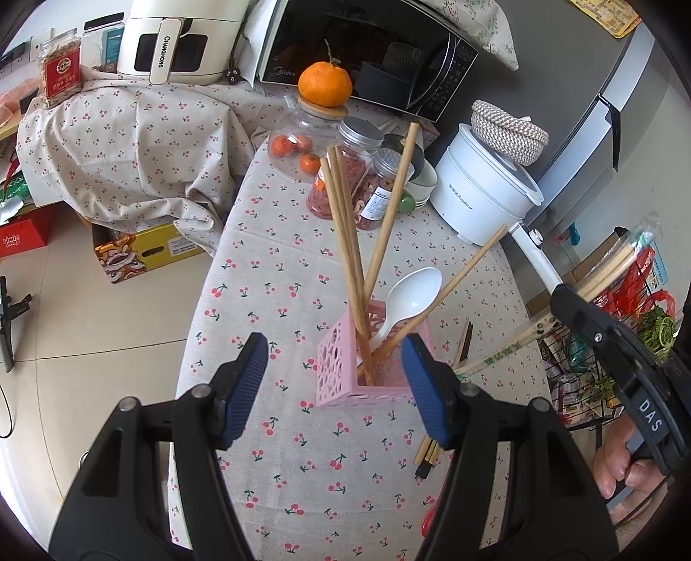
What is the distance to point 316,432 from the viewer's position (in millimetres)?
222

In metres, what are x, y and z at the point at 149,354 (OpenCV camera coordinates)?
(-0.398, 0.181, 0.453)

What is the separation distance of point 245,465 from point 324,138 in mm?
437

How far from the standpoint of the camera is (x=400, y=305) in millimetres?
206

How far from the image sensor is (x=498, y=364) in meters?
0.35

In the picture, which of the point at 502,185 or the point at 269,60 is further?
the point at 502,185

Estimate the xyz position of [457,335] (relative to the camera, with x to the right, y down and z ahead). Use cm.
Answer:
(18.4, 9.6, 35.8)

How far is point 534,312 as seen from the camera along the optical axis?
1012mm

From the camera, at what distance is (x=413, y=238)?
1.463 ft

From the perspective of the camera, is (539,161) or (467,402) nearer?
(467,402)

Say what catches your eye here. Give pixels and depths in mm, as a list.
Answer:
- holder stand spice jars [371, 174]: 339 mm
- orange [323, 82]: 305 mm
- microwave [367, 56]: 376 mm
- white spoon [409, 294]: 203 mm
- pink perforated holder [346, 370]: 177 mm
- white cooker [483, 193]: 415 mm

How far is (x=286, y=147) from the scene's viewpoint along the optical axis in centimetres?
40.2

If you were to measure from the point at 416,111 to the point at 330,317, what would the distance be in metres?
0.53

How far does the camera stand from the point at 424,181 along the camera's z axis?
451 mm

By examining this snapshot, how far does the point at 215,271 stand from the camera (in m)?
0.28

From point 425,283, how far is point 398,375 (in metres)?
0.10

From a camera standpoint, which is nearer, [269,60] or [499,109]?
[269,60]

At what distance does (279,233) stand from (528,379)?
48.8cm
